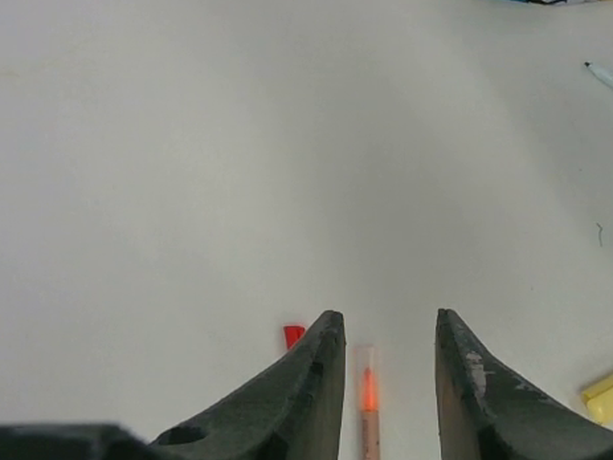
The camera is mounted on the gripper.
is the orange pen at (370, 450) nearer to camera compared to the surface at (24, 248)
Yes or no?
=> Yes.
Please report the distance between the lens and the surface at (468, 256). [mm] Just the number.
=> 373
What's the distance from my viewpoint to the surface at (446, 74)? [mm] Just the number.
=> 410
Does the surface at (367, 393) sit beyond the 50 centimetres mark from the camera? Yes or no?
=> No.
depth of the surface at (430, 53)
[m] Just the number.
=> 0.416
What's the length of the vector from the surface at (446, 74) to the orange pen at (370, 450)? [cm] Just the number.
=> 26.4
